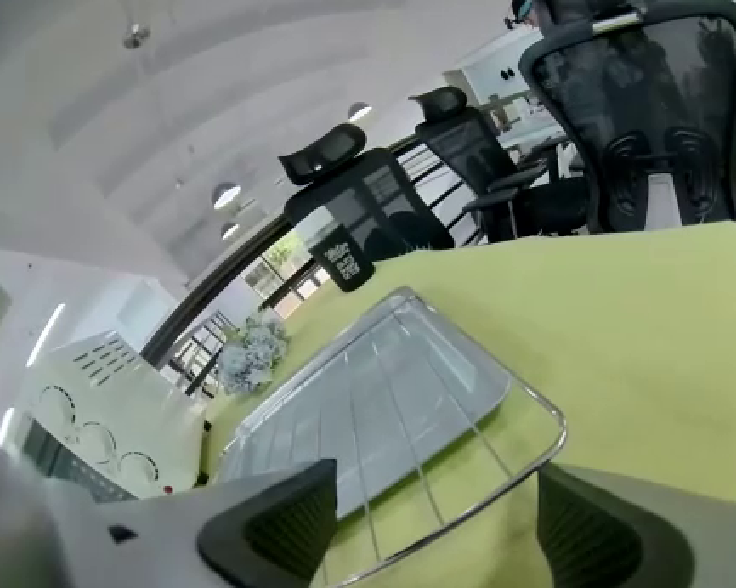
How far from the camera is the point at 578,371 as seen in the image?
0.109 m

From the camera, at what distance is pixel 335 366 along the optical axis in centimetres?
29.8

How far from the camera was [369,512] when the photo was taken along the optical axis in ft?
0.409

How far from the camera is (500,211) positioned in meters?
0.985

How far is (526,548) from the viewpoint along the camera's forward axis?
6.1cm

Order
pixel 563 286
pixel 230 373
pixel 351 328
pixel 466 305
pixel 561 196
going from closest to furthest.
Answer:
pixel 563 286
pixel 466 305
pixel 351 328
pixel 230 373
pixel 561 196

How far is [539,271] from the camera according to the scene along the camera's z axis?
0.667 ft

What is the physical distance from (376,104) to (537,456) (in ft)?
20.250

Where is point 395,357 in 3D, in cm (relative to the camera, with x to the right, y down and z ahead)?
(2.4, 5.9, 23.5)

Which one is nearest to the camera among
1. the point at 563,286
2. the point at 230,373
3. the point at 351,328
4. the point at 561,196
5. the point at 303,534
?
the point at 303,534

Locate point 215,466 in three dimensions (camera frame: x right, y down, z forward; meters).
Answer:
(-0.246, 0.243, 0.324)

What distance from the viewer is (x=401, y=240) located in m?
1.070

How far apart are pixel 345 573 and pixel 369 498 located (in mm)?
49

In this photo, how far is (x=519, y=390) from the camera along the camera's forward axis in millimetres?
127

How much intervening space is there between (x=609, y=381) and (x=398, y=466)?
13.5 cm

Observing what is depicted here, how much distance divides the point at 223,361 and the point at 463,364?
0.414 m

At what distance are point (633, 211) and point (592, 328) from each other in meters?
0.728

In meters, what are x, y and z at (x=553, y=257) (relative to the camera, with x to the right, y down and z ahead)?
(0.172, -0.042, 0.205)

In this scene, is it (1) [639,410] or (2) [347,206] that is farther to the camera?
(2) [347,206]

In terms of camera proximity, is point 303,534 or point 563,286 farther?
point 563,286

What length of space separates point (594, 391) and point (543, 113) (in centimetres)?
218.8

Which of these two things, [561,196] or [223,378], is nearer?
[223,378]

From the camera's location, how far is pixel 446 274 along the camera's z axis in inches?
12.50
